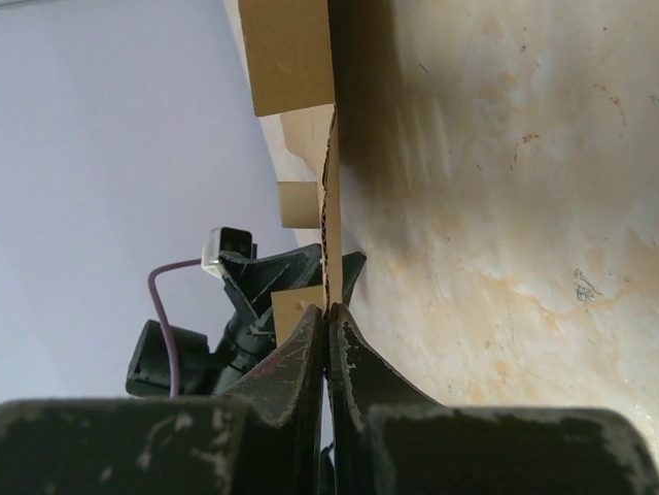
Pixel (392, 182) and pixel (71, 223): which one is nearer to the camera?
Pixel (392, 182).
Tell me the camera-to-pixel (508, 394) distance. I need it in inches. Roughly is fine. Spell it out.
Nine inches.
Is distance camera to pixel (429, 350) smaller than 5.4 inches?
No.
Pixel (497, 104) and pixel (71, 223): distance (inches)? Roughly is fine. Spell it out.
Thirty inches.
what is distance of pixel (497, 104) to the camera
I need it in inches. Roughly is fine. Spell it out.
Six inches.
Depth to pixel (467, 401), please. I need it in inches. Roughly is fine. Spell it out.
Eleven inches.
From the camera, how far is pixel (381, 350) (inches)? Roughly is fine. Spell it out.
Eighteen inches.
